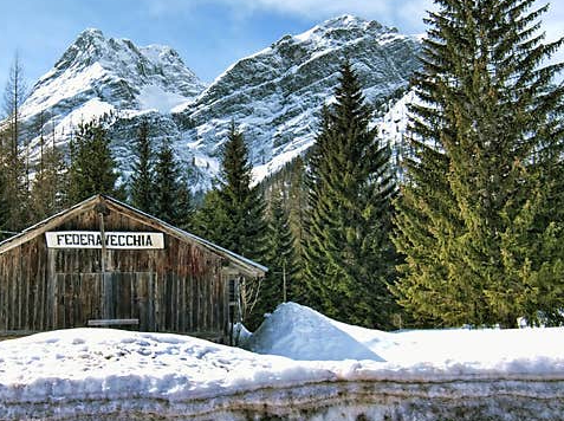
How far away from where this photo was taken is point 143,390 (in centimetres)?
684

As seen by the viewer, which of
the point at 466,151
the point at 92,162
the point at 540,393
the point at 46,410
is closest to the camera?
the point at 46,410

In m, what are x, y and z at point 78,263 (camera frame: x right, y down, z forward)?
(-6.08, 1.56, 15.42)

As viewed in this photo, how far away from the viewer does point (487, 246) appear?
19.9 metres

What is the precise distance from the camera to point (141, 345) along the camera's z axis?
8461mm

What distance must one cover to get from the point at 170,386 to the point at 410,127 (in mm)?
18448

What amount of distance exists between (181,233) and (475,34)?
13749 mm

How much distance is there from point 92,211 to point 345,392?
11007 millimetres

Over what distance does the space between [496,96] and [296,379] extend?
16.8 meters

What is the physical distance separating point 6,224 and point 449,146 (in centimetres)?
2363

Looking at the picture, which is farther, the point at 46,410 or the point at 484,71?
the point at 484,71

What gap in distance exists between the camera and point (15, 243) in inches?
589

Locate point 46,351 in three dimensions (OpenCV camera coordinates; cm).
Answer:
(-362, 218, 776)

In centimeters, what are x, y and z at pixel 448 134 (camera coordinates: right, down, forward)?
(617, -282, 2250)

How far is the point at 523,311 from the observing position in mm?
19630

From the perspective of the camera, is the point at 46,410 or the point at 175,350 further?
the point at 175,350

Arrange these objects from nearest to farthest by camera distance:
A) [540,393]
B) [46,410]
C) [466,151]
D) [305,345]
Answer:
1. [46,410]
2. [540,393]
3. [305,345]
4. [466,151]

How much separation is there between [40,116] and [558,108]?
4048 centimetres

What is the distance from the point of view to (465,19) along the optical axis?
22695mm

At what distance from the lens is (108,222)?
15893mm

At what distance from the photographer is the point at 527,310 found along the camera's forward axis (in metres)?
19.6

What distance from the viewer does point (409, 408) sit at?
745 cm

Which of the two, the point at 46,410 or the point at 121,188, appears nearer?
the point at 46,410
